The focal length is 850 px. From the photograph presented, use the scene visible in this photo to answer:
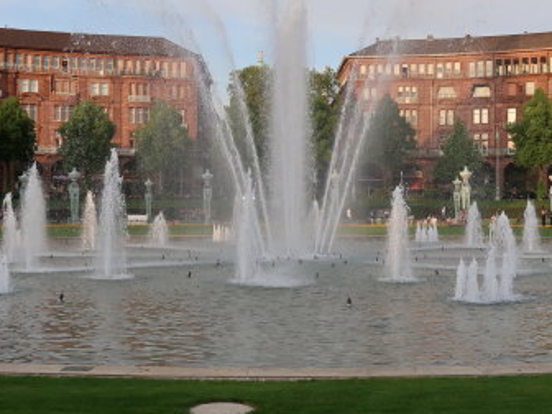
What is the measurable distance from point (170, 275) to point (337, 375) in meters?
18.1

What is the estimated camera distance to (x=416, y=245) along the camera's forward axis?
49.2 meters

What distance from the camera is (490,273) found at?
72.0 feet

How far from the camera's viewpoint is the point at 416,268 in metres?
31.4

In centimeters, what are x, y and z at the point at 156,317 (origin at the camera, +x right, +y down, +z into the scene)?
(-260, 243, 1863)

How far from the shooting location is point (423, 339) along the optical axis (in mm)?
15578

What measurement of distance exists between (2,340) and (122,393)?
6.09 m

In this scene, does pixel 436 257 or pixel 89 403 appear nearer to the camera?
pixel 89 403

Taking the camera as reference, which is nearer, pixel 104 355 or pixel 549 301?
pixel 104 355

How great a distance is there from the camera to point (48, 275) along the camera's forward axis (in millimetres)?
29482

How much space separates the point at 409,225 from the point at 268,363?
6532cm

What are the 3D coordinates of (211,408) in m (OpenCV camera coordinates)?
(-0.73, 2.26, 9.53)

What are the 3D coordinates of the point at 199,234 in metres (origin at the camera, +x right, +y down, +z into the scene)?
(-5.95, 2.12, 66.44)

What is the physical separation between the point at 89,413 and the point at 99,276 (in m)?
19.6

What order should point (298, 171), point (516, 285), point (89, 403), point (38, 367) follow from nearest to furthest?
point (89, 403) < point (38, 367) < point (516, 285) < point (298, 171)

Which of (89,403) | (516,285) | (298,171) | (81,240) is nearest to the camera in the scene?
(89,403)

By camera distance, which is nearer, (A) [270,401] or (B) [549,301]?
(A) [270,401]

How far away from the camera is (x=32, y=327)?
17125mm

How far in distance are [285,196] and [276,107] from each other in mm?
3701

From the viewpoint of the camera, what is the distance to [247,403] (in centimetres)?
978

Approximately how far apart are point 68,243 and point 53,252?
8761mm

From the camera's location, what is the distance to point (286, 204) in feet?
116

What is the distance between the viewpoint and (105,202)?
102ft
